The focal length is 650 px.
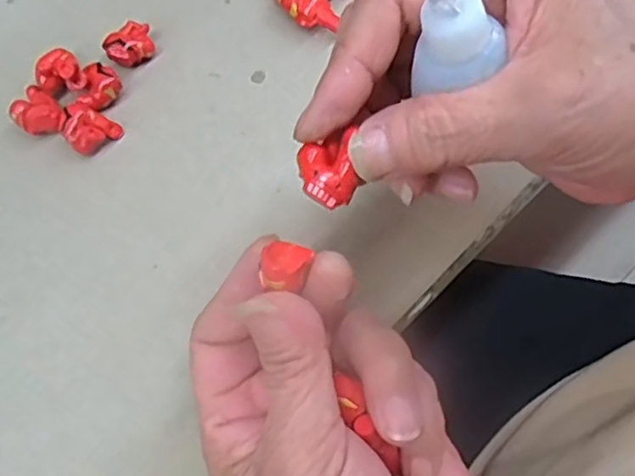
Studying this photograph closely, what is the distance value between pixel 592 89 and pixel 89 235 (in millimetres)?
193

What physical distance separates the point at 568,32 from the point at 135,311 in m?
0.181

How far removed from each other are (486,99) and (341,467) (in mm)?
109

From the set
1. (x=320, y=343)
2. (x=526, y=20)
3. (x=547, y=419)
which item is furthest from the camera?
(x=547, y=419)

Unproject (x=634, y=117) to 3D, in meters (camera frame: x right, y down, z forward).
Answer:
(0.084, -0.032, 0.170)

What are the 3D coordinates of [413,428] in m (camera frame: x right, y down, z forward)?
(0.028, 0.057, 0.192)

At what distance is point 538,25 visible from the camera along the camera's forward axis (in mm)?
171

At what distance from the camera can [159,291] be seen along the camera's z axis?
0.256 metres

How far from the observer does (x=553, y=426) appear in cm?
31.2

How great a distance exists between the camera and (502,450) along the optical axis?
1.066 ft

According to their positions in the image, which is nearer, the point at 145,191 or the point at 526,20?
the point at 526,20

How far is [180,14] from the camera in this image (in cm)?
29.4

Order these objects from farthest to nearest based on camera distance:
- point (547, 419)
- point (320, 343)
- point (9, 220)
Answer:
point (547, 419) → point (9, 220) → point (320, 343)

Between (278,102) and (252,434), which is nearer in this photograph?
(252,434)

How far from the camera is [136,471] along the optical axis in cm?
23.6

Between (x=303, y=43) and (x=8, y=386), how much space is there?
7.27 inches

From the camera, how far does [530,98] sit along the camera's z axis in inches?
6.62

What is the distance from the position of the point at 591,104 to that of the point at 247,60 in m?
0.162

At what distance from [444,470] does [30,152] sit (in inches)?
8.15

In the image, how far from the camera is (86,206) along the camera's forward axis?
0.874ft

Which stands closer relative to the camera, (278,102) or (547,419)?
(278,102)

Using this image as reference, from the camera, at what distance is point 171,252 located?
0.261 meters

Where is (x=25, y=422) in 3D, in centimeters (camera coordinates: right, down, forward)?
(-10.8, 6.8, 23.9)
